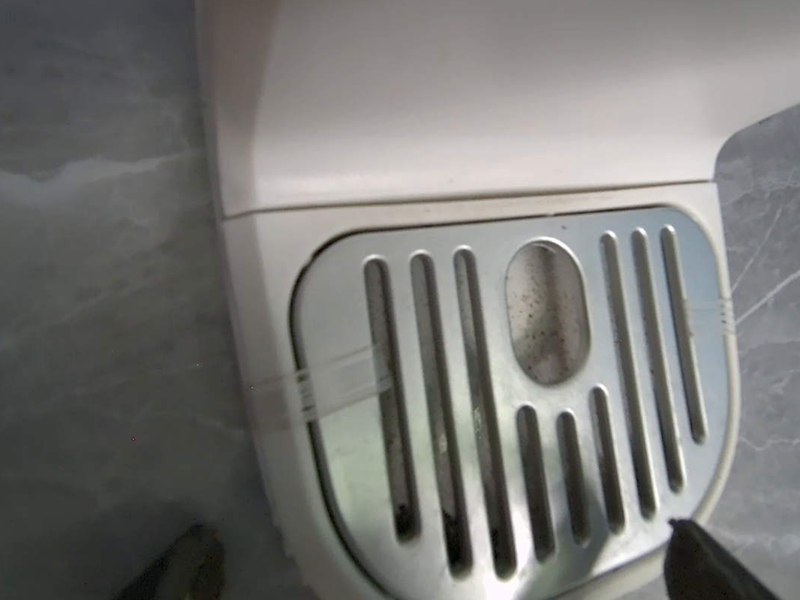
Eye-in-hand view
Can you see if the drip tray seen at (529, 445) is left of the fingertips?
no
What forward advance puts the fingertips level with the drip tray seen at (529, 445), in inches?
0.5 in
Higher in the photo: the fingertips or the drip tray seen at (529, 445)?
the drip tray seen at (529, 445)
